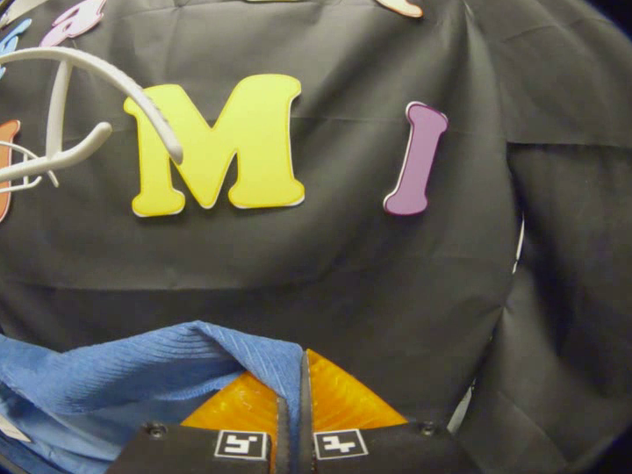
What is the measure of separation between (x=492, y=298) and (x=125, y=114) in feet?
3.595

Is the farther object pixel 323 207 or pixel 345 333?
pixel 345 333

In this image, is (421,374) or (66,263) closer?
(66,263)

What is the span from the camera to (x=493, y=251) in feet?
2.308

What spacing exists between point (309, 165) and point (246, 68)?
264 millimetres

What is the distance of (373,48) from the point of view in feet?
1.645

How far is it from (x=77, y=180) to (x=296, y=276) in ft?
1.793

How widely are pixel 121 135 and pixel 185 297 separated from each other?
16.55 inches

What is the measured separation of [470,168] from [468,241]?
0.717ft

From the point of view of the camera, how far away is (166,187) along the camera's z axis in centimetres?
49.1

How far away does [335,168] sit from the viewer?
0.552 metres

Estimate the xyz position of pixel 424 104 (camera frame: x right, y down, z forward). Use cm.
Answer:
(26.5, -35.6, 56.9)

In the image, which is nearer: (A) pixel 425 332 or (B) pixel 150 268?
(B) pixel 150 268

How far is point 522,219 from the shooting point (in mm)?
674

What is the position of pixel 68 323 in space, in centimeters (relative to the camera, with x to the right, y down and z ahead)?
(-62.6, 25.0, 47.6)

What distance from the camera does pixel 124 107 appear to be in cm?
41.2

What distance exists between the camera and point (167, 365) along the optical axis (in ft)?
0.353

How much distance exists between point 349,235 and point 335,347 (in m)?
0.332

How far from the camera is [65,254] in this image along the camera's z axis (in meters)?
0.446

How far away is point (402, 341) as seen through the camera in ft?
2.310

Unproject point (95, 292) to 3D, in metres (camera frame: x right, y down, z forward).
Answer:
(-0.501, 0.143, 0.485)
